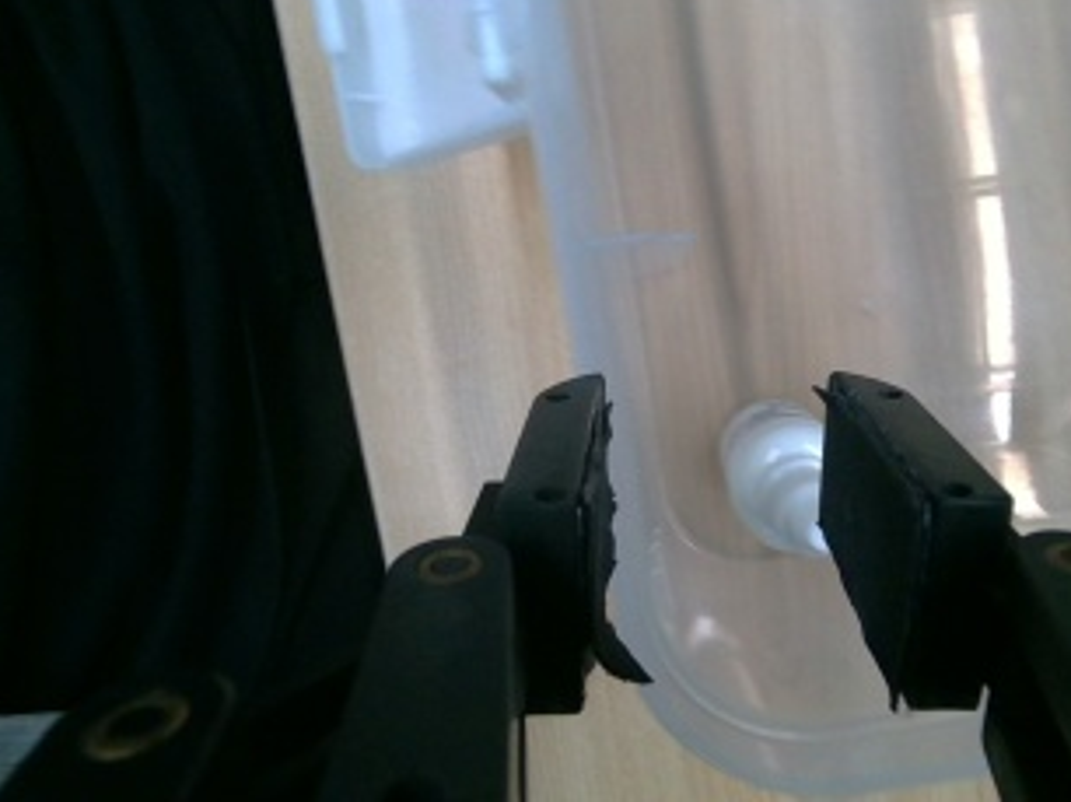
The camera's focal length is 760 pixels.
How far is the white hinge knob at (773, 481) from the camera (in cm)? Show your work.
Real size ≈ 4.4 cm
Opposite edges: (769, 400), (777, 547)
Apparent size = √((777 − 769)² + (547 − 400)²) = 147 px
Depth = focal length × real size ÷ apparent size = 760 × 4.4 ÷ 147 = 22.7 cm
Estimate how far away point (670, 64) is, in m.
0.217
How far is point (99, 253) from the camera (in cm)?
21.5
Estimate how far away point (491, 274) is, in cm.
22.5
